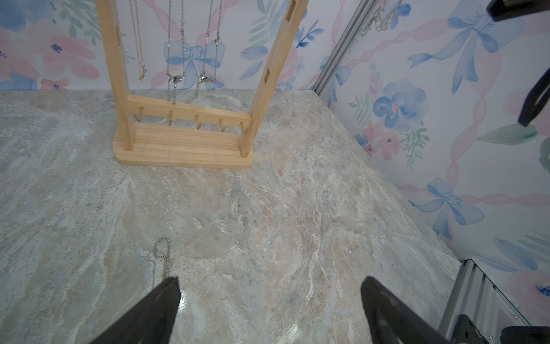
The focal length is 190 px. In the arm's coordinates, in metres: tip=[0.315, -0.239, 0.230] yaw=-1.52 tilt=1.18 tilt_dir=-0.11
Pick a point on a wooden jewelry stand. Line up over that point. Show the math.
Wooden jewelry stand: at (146, 145)
Spot straight below the gripper: (210, 320)
Gap right in the picture ≈ -0.163 m
Gap up in the picture ≈ 0.237 m
Picture right, in the arm's axes = (cos(yaw), sin(yaw)) = (cos(-1.52), sin(-1.52)) = (0.051, -0.999)
Picture up, in the arm's axes = (-sin(yaw), cos(yaw)) = (0.999, 0.051)
Move = gap right · picture right + gap up · picture up = -0.163 · (0.051, -0.999) + 0.237 · (0.999, 0.051) = (0.228, 0.175) m
New position = tip + move = (0.315, -0.239) + (0.228, 0.175) = (0.543, -0.064) m
Distance to move = √(0.228² + 0.175²) = 0.287 m
Already lined up (within 0.02 m)? 0.287 ≥ 0.02, so no
